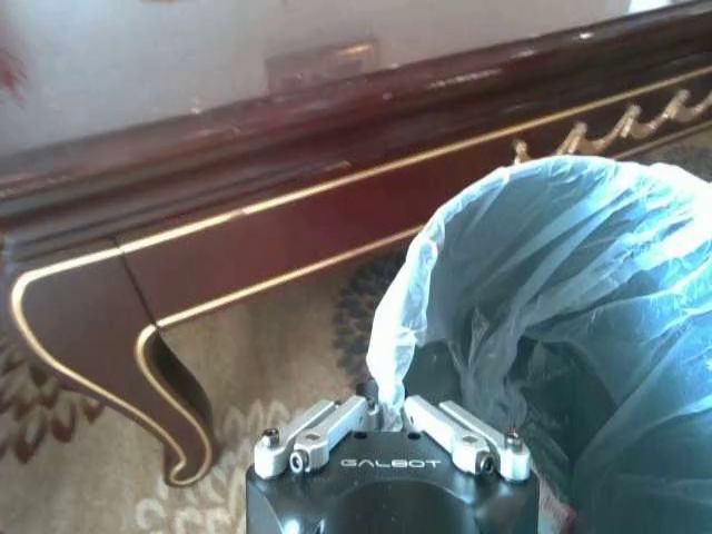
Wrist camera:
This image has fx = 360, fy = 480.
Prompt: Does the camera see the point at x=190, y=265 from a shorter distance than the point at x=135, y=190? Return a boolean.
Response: False

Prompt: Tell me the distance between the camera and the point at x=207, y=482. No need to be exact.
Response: 62 cm.

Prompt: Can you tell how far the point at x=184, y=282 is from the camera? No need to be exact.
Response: 44 cm.

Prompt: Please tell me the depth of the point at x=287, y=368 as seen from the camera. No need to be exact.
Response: 75 cm.

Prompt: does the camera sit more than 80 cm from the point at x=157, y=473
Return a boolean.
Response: False

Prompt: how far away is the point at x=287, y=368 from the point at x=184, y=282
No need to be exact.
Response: 35 cm.

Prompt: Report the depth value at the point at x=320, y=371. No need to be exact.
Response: 74 cm.

